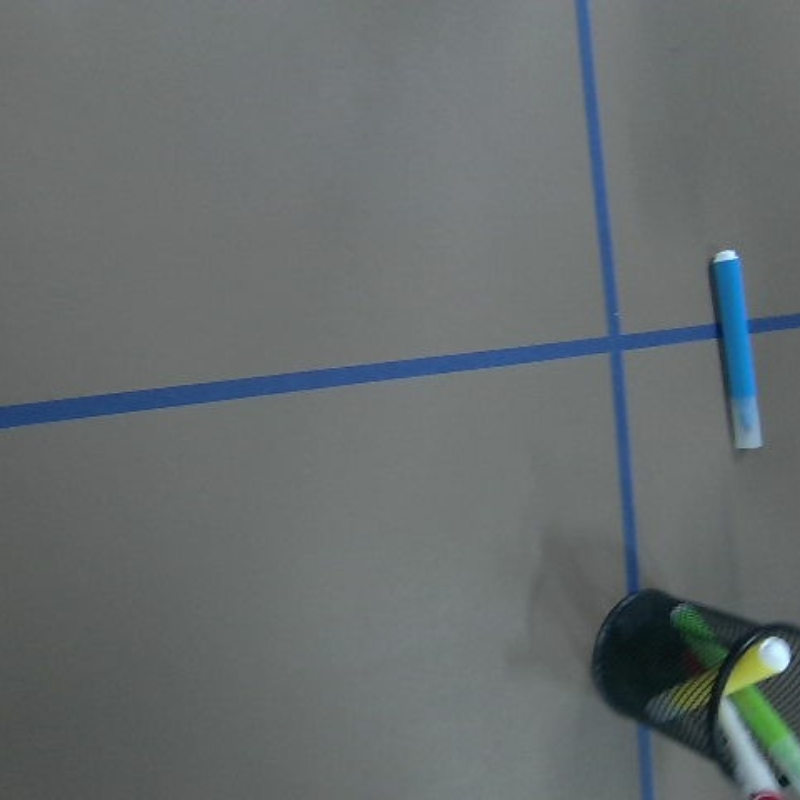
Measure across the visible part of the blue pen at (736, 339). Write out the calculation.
Physical span ~ 13.2 cm
Opposite edges: (725, 250), (750, 447)
Span in pixels = sqrt((750 - 725)**2 + (447 - 250)**2) = 199 px
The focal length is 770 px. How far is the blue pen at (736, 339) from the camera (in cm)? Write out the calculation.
Distance from the camera = focal length * physical span / span in pixels = 770 * 13.2 / 199 = 51.1 cm
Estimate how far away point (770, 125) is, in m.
0.537
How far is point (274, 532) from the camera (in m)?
0.403
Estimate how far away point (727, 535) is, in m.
0.525
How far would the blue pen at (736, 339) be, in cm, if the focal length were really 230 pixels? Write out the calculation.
Distance from the camera = focal length * physical span / span in pixels = 230 * 13.2 / 199 = 15.3 cm
